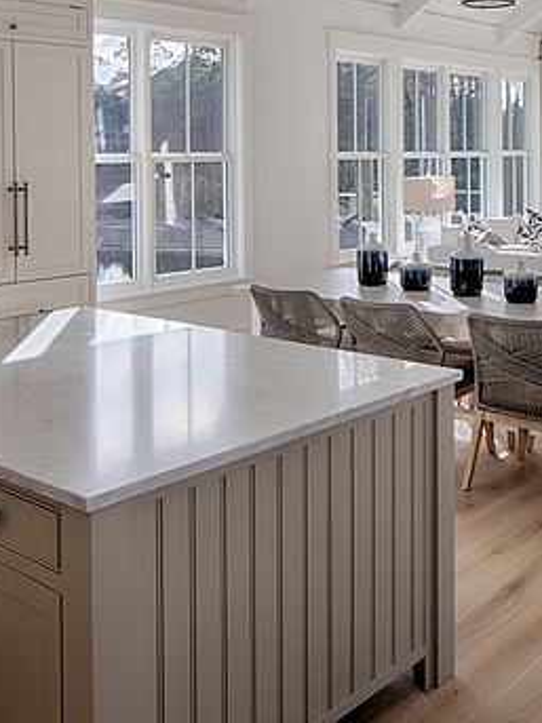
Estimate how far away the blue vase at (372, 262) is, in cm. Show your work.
Edge pixels: (371, 232), (373, 287)
Actual size ≈ 26.4 cm
Apparent size = √((373 − 371)² + (287 − 232)²) = 55 px
Focal length ≈ 1010 px
Depth = focal length × actual size / apparent size = 1010 × 26.4 / 55 = 484.8 cm
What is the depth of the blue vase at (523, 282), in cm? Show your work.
Edge pixels: (520, 260), (520, 304)
Actual size ≈ 19.4 cm
Apparent size = 304 − 260 = 44 px
Depth = focal length × actual size / apparent size = 1010 × 19.4 / 44 = 445.3 cm
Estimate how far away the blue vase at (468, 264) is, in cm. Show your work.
Edge pixels: (466, 231), (466, 297)
Actual size ≈ 31.0 cm
Apparent size = 297 − 231 = 66 px
Depth = focal length × actual size / apparent size = 1010 × 31.0 / 66 = 474.4 cm
